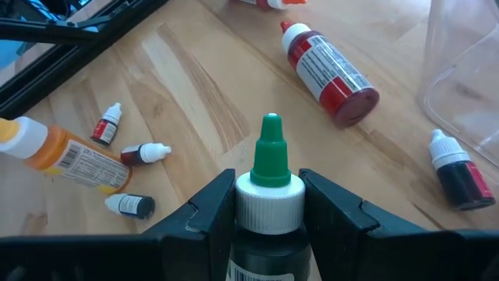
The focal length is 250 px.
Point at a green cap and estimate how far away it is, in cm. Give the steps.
Location: (270, 174)
Edges: (270, 113), (270, 186)
Size in the image = 186 − 113 = 73 px
Actual size ≈ 2.6 cm
Depth = focal length × actual size ÷ size in the image = 250 × 2.6 ÷ 73 = 8.9 cm
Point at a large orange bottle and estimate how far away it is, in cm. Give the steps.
Location: (54, 151)
Edges: (55, 175), (70, 133)
Size in the image = √((70 − 55)² + (175 − 133)²) = 45 px
Actual size ≈ 3.3 cm
Depth = focal length × actual size ÷ size in the image = 250 × 3.3 ÷ 45 = 18.3 cm
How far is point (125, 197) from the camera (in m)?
0.212
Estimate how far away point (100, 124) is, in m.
0.268
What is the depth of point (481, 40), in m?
0.183
